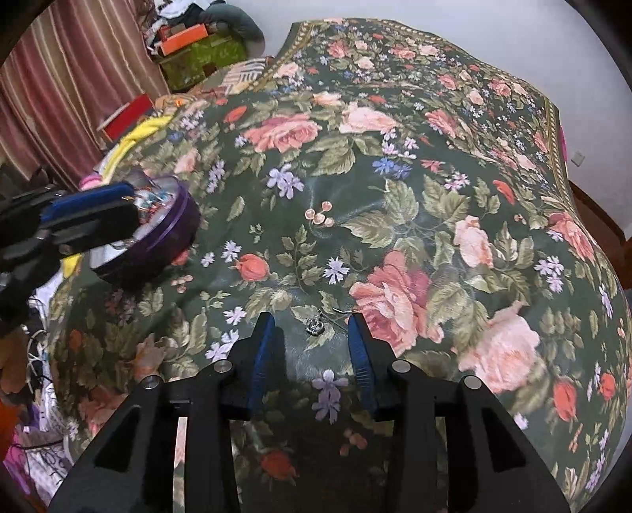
[request] How far away from the viewer does the point at (x=446, y=194) sit?
[reply] ~0.13 m.
[request] 0.1 m: is the point at (x=195, y=232) farther than that from the camera? (Y/N)
[reply] Y.
[request] Of the two, the point at (x=320, y=390) and the point at (x=157, y=207), which one is farther back?
[reply] The point at (x=157, y=207).
[request] Determine the additional camera distance of the point at (x=115, y=176) over the point at (x=328, y=298).
[reply] ~0.10 m.
[request] i need the depth for the point at (x=183, y=274)
[reply] ~0.16 m.
